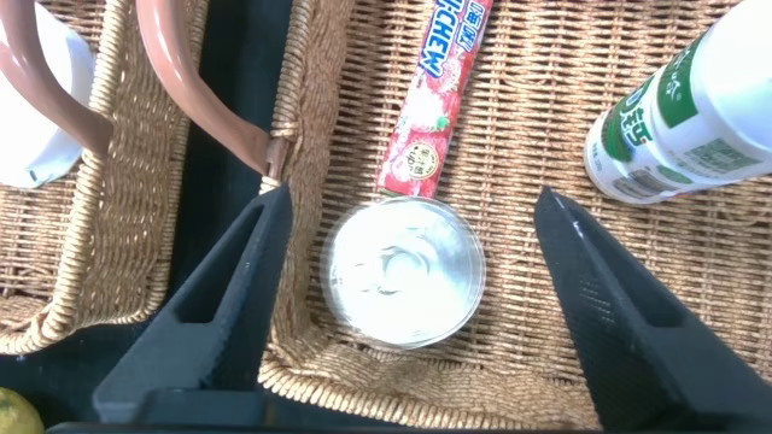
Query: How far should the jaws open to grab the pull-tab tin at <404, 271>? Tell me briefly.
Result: Measured across, the pull-tab tin at <404, 271> comes to 2.8 in.
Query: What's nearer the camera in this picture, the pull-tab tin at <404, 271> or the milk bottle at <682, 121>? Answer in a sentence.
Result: Of the two, the pull-tab tin at <404, 271> and the milk bottle at <682, 121>, the one nearest the camera is the milk bottle.
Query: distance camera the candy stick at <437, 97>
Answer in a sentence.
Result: The camera depth at the candy stick at <437, 97> is 7.9 in.
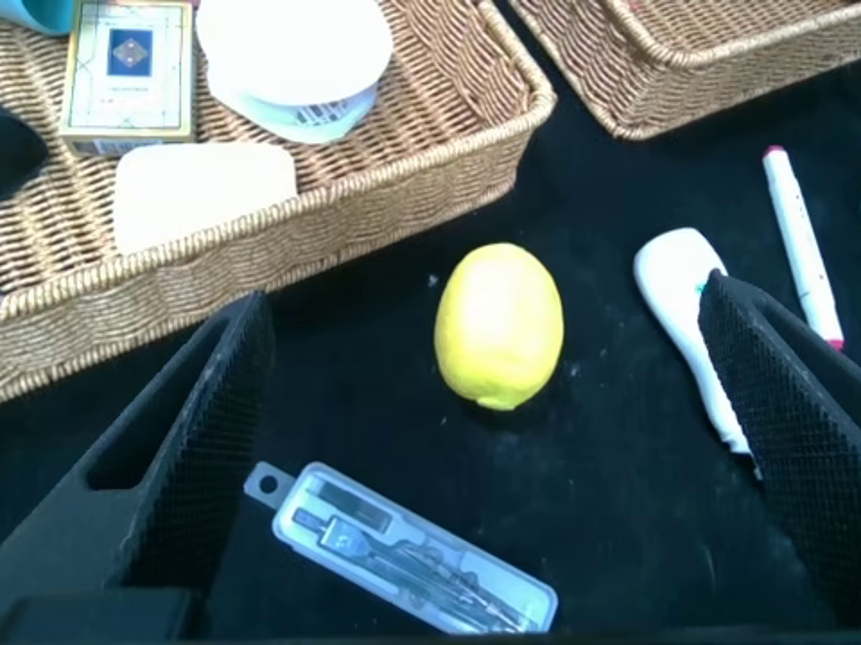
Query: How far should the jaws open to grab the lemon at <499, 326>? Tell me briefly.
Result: Measured across, the lemon at <499, 326> comes to 2.3 in.
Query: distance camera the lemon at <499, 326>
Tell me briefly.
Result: The camera depth at the lemon at <499, 326> is 10.1 in.
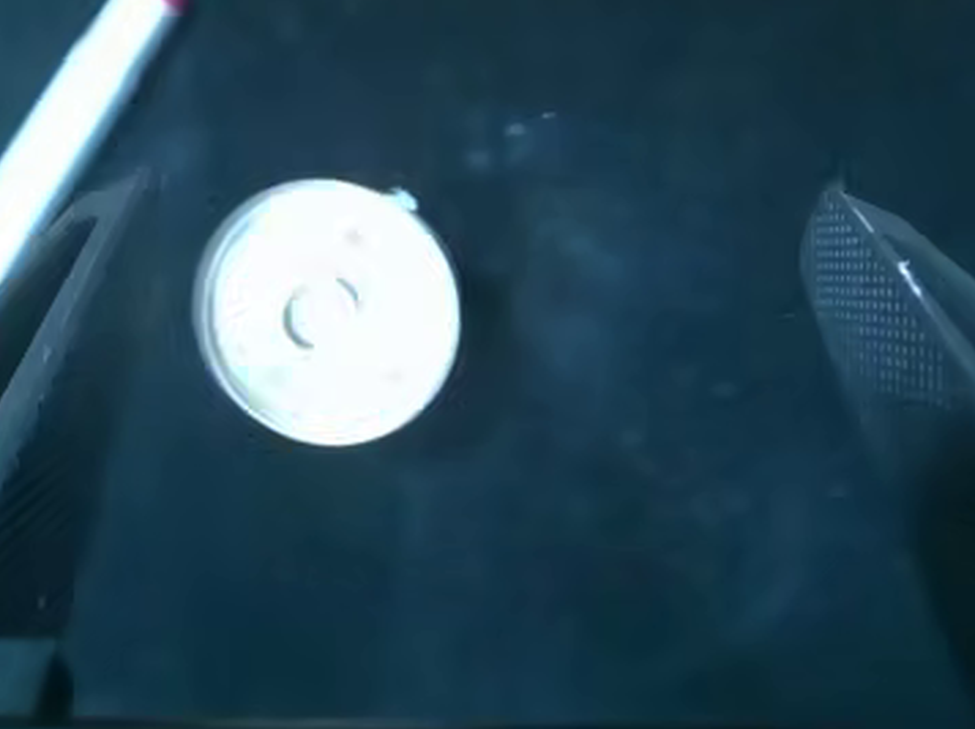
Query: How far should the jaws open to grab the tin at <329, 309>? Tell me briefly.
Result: Measured across, the tin at <329, 309> comes to 2.7 in.
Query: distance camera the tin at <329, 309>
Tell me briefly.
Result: The camera depth at the tin at <329, 309> is 8.8 in.
